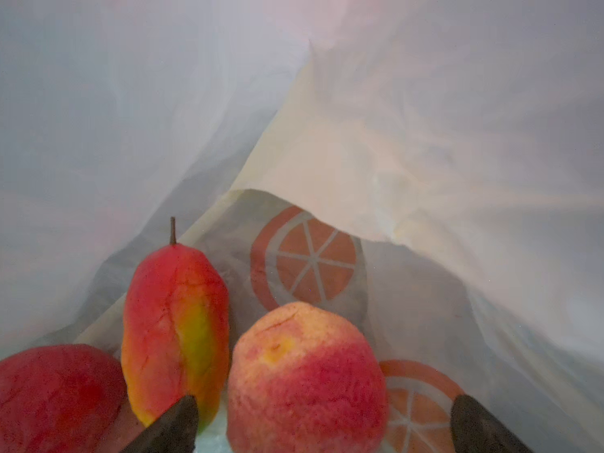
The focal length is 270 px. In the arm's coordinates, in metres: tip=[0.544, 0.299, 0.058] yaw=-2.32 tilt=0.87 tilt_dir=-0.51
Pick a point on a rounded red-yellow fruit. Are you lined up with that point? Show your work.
Rounded red-yellow fruit: at (304, 391)
Where the gripper would land if it went straight down: (325, 403)
Error right in the picture ≈ -0.005 m
Error up in the picture ≈ 0.004 m
Picture right, in the arm's axes = (cos(yaw), sin(yaw)) = (cos(-2.32), sin(-2.32)) = (-0.681, -0.732)
Picture up, in the arm's axes = (-sin(yaw), cos(yaw)) = (0.732, -0.681)
Move = error right × picture right + error up × picture up = -0.005 × (-0.681, -0.732) + 0.004 × (0.732, -0.681) = (0.006, 0.001) m
Target = tip + move = (0.544, 0.299) + (0.006, 0.001) = (0.550, 0.300) m
Distance to move = √(0.006² + 0.001²) = 0.006 m
Lined up (within 0.02 m)? 0.006 < 0.02, so yes
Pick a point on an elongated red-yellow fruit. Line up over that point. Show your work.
Elongated red-yellow fruit: at (176, 335)
Where the gripper would land if it went straight down: (325, 403)
Error right in the picture ≈ -0.063 m
Error up in the picture ≈ 0.022 m
Picture right, in the arm's axes = (cos(yaw), sin(yaw)) = (cos(-2.32), sin(-2.32)) = (-0.681, -0.732)
Picture up, in the arm's axes = (-sin(yaw), cos(yaw)) = (0.732, -0.681)
Move = error right × picture right + error up × picture up = -0.063 × (-0.681, -0.732) + 0.022 × (0.732, -0.681) = (0.059, 0.031) m
Target = tip + move = (0.544, 0.299) + (0.059, 0.031) = (0.603, 0.330) m
Distance to move = √(0.059² + 0.031²) = 0.067 m
Lined up before moving (within 0.02 m)? 0.067 ≥ 0.02, so no
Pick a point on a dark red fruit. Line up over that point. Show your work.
Dark red fruit: at (31, 415)
Where the gripper would land if it went straight down: (325, 403)
Error right in the picture ≈ -0.126 m
Error up in the picture ≈ -0.008 m
Picture right, in the arm's axes = (cos(yaw), sin(yaw)) = (cos(-2.32), sin(-2.32)) = (-0.681, -0.732)
Picture up, in the arm's axes = (-sin(yaw), cos(yaw)) = (0.732, -0.681)
Move = error right × picture right + error up × picture up = -0.126 × (-0.681, -0.732) + (-0.008) × (0.732, -0.681) = (0.080, 0.098) m
Target = tip + move = (0.544, 0.299) + (0.080, 0.098) = (0.624, 0.397) m
Distance to move = √(0.080² + 0.098²) = 0.127 m
Lined up before moving (within 0.02 m)? 0.127 ≥ 0.02, so no
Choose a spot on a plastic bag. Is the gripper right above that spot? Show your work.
Plastic bag: at (485, 169)
Where the gripper would land if it went straight down: (325, 403)
Error right in the picture ≈ 0.079 m
Error up in the picture ≈ 0.105 m
Picture right, in the arm's axes = (cos(yaw), sin(yaw)) = (cos(-2.32), sin(-2.32)) = (-0.681, -0.732)
Picture up, in the arm's axes = (-sin(yaw), cos(yaw)) = (0.732, -0.681)
Move = error right × picture right + error up × picture up = 0.079 × (-0.681, -0.732) + 0.105 × (0.732, -0.681) = (0.023, -0.129) m
Target = tip + move = (0.544, 0.299) + (0.023, -0.129) = (0.567, 0.170) m
Distance to move = √(0.023² + (-0.129)²) = 0.131 m
Lined up (within 0.02 m)? 0.131 ≥ 0.02, so no
